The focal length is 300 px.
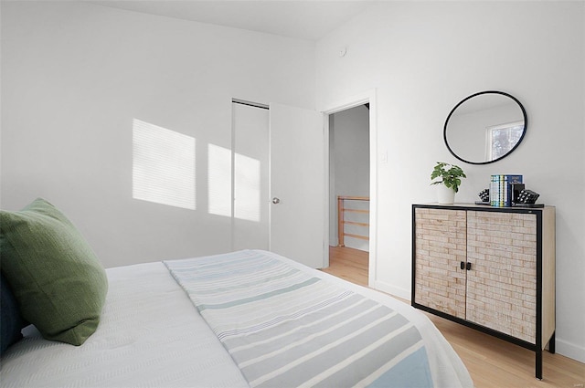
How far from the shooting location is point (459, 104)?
2271mm

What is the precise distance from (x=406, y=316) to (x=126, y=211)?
111 inches

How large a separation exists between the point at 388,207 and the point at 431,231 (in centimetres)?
79

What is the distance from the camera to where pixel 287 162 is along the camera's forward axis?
11.4ft

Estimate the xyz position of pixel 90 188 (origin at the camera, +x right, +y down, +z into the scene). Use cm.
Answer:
(-192, -5, 280)

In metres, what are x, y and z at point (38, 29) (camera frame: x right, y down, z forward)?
(-2.25, -1.46, 2.62)

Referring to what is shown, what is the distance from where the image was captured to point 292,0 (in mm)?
2891

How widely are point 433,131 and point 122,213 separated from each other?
9.78 feet

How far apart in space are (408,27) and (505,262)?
7.08 feet

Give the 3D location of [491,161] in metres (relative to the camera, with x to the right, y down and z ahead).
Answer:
(1.41, -0.23, 2.10)

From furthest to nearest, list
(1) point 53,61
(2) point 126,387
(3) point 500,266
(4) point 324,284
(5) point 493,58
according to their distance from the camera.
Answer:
(1) point 53,61 → (5) point 493,58 → (3) point 500,266 → (4) point 324,284 → (2) point 126,387

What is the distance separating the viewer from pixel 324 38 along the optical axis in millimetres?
3676

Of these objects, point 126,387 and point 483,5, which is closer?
point 126,387

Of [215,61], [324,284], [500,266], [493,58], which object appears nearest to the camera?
[324,284]

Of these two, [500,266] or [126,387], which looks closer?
[126,387]

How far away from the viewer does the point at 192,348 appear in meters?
0.79

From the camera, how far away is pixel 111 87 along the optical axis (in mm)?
2879

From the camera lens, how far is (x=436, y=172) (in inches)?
85.4

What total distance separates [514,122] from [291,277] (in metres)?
1.84

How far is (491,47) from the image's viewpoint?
83.3 inches

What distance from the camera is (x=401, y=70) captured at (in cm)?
274

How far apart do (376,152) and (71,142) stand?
2.90 meters
